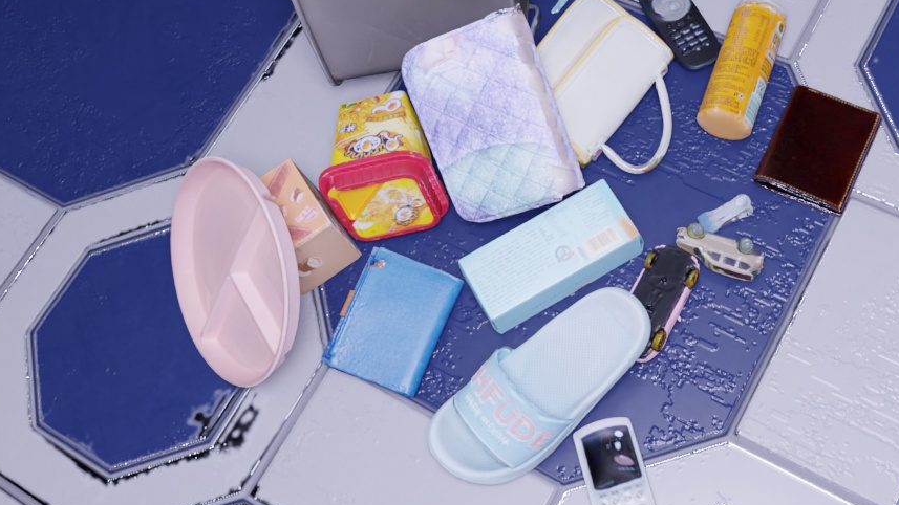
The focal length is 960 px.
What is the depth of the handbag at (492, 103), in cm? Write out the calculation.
Edge pixels: (459, 27), (526, 212)
True span ≈ 19.8 cm
Apparent span = sqrt((526 - 459)^2 + (212 - 27)^2) = 197 px
Distance = focal length * true span / apparent span = 960 * 19.8 / 197 = 96.5 cm
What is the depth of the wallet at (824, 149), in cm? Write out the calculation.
Edge pixels: (839, 99), (796, 199)
True span ≈ 11.1 cm
Apparent span = sqrt((839 - 796)^2 + (199 - 99)^2) = 109 px
Distance = focal length * true span / apparent span = 960 * 11.1 / 109 = 97.8 cm
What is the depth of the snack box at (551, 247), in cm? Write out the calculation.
Edge pixels: (476, 299), (626, 212)
True span ≈ 17.4 cm
Apparent span = sqrt((626 - 476)^2 + (299 - 212)^2) = 173 px
Distance = focal length * true span / apparent span = 960 * 17.4 / 173 = 96.6 cm
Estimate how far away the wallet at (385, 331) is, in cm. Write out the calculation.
Edge pixels: (416, 261), (365, 380)
True span ≈ 13.2 cm
Apparent span = sqrt((416 - 365)^2 + (380 - 261)^2) = 129 px
Distance = focal length * true span / apparent span = 960 * 13.2 / 129 = 98.2 cm
